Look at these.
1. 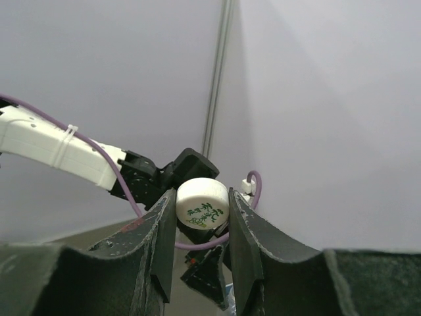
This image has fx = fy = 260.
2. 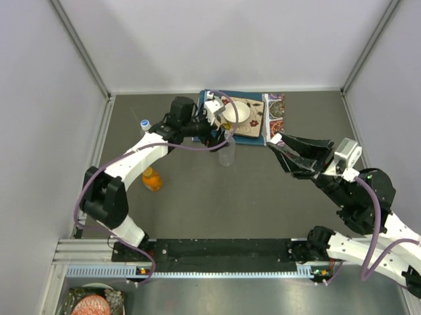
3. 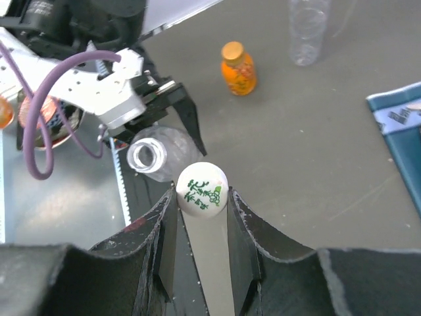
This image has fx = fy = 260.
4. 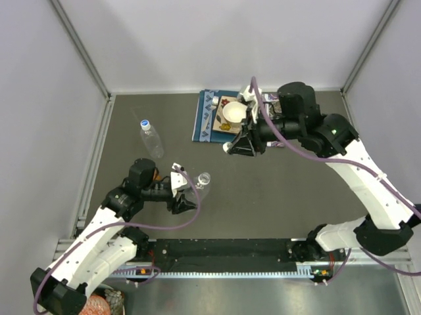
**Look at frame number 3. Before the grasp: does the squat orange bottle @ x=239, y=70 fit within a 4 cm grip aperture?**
nope

